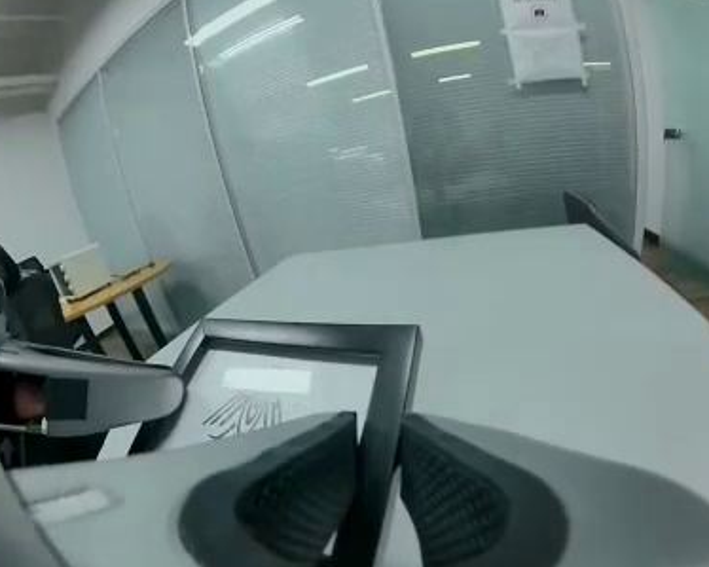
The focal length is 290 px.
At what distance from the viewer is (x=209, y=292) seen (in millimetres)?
2121

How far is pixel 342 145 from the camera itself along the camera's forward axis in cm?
133.9

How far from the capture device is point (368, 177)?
137.2cm

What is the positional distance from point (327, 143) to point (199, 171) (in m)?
0.907

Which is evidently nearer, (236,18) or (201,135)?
(236,18)

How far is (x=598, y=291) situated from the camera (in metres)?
0.408

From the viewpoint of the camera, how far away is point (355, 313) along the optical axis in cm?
56.2

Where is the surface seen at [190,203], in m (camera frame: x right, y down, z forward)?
(-1.128, -0.536, 1.800)

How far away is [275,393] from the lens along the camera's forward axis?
0.149 metres

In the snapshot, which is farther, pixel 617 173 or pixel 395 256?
pixel 617 173

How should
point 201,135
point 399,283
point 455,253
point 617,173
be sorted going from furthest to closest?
1. point 201,135
2. point 617,173
3. point 455,253
4. point 399,283

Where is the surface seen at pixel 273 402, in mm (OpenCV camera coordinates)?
(-43, 64, 147)

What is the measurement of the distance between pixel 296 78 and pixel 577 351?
5.162 ft

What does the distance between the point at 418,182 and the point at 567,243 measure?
83.4cm

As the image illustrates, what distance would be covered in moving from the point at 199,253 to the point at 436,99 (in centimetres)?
182.1

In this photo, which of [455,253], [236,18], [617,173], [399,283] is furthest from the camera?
[236,18]

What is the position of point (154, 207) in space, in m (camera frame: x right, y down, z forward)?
(-1.541, -0.568, 1.942)

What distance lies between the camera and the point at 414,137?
1226mm

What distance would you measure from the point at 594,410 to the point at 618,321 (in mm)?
186

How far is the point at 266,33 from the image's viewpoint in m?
1.175

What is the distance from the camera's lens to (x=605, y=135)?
3.075ft

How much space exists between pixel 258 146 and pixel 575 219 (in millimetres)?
1556

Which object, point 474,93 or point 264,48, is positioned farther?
point 264,48
